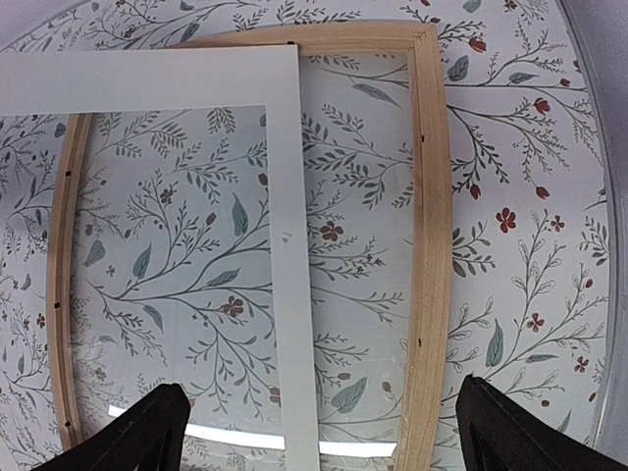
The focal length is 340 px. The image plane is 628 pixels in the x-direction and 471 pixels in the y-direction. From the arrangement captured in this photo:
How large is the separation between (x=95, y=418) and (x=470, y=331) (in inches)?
13.78

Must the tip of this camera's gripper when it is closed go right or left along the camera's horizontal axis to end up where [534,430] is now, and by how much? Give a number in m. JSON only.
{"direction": "right", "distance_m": 0.049}

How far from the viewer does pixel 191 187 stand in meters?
0.252

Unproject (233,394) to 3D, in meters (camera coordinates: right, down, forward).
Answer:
(-0.063, 0.123, 0.231)

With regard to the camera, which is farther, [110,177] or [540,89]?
[110,177]

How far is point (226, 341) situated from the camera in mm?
236

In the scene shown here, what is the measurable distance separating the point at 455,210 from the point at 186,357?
231mm

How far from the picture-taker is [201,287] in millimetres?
243

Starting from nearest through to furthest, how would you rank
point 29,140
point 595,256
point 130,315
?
point 595,256, point 130,315, point 29,140

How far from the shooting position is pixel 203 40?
0.246 metres

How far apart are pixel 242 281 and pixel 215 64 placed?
0.557 feet

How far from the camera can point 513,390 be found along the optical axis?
199 millimetres

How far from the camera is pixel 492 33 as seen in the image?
228 mm

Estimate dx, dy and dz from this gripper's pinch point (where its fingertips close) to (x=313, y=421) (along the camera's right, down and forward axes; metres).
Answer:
(-0.003, 0.085, 0.126)

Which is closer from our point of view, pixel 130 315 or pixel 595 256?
pixel 595 256

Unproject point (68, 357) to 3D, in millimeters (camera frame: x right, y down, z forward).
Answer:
(-235, 117, 242)

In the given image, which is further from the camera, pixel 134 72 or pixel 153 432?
pixel 134 72

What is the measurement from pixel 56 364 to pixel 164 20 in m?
0.363

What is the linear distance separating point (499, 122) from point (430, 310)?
6.03 inches

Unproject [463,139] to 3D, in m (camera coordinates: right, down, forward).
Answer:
(0.109, -0.069, 0.224)

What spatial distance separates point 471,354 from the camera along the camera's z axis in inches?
8.20

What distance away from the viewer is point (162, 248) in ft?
0.824

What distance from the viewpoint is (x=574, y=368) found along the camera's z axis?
192 millimetres

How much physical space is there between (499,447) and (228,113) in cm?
27.1

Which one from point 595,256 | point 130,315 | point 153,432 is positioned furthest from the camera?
point 130,315

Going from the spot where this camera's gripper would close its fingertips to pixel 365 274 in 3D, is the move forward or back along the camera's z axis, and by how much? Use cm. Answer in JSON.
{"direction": "forward", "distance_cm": 13.2}

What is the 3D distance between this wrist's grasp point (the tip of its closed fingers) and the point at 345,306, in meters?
0.133
